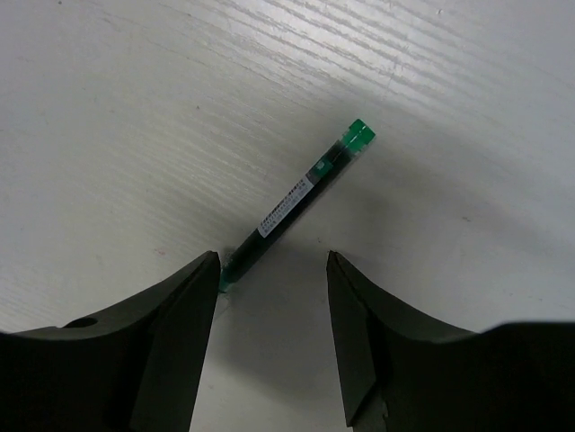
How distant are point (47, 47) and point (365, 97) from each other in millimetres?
129

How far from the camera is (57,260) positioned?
0.172m

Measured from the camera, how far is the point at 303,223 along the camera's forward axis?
14.7 centimetres

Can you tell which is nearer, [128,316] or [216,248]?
[128,316]

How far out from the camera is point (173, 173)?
149 millimetres

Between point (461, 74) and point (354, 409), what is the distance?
0.375 ft

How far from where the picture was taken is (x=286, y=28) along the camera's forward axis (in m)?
0.126

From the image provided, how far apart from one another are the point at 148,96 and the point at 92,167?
0.042 m

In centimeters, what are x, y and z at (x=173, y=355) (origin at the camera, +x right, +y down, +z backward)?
(-2.9, 3.5, -9.0)

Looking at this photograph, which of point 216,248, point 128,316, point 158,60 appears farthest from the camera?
point 216,248

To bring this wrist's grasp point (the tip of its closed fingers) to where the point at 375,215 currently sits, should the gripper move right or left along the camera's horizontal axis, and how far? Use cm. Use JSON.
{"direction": "right", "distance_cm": 4.2}

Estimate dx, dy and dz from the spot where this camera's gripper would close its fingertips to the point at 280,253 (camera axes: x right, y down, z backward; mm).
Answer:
(3, -3, -4)

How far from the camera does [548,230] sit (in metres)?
0.135

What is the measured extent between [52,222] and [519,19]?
207 millimetres

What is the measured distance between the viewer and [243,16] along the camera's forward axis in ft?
0.416

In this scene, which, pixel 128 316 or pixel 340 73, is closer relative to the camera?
pixel 128 316

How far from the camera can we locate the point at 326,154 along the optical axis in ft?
0.442

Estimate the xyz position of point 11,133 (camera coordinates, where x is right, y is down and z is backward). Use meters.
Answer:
(-0.123, -0.039, -0.154)

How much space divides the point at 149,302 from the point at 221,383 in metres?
0.111

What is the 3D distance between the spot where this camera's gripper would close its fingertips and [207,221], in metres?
0.033

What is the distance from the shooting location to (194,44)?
5.20 inches

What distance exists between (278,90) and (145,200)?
0.246 feet

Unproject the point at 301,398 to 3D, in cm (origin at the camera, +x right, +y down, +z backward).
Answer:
(0.7, 8.9, -17.6)

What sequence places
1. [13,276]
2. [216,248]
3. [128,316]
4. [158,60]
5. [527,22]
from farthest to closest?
[13,276] → [216,248] → [158,60] → [527,22] → [128,316]

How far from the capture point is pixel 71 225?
165 millimetres

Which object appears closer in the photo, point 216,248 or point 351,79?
point 351,79

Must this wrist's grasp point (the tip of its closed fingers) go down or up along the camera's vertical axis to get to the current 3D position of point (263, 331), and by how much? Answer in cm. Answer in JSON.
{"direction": "down", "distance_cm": 3.6}
